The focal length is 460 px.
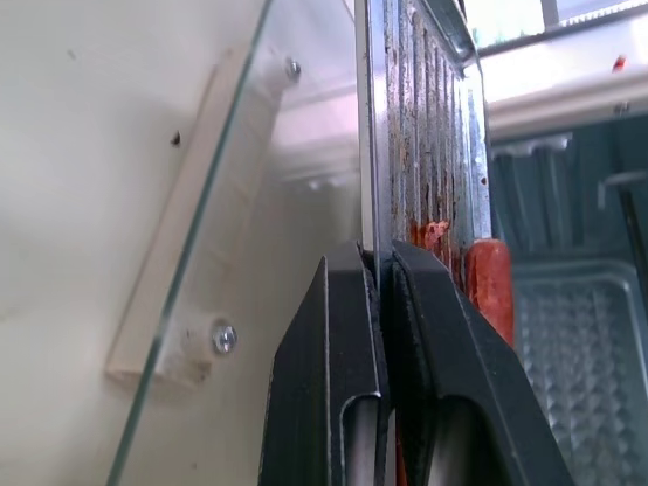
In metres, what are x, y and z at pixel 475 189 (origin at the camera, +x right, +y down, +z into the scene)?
(0.069, -0.024, 0.213)

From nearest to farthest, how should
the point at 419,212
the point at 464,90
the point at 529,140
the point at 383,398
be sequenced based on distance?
the point at 383,398, the point at 419,212, the point at 464,90, the point at 529,140

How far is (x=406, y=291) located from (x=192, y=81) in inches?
6.38

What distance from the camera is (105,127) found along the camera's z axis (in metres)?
0.152

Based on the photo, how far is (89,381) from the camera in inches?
5.28

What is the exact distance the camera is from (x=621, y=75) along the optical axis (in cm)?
24.9

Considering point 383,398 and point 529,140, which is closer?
point 383,398

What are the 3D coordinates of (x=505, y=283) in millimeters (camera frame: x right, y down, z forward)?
(55, 12, 142)

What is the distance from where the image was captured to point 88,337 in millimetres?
136

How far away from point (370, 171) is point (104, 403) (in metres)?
0.110

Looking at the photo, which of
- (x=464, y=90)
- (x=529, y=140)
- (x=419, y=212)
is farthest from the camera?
(x=529, y=140)

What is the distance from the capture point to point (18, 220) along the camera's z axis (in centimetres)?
12.1

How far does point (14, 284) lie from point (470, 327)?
0.375 feet

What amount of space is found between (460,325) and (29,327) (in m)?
0.112

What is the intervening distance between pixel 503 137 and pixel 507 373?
0.263 meters

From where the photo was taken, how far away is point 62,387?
126mm

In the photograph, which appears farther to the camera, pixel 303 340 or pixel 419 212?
pixel 419 212

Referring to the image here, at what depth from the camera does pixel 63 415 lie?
0.125 meters

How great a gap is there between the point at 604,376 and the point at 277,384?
0.366 meters

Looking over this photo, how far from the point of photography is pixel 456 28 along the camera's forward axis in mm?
191

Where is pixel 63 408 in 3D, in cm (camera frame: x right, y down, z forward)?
(-7.3, 4.6, 12.5)

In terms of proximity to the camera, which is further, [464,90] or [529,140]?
[529,140]

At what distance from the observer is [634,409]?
328 millimetres
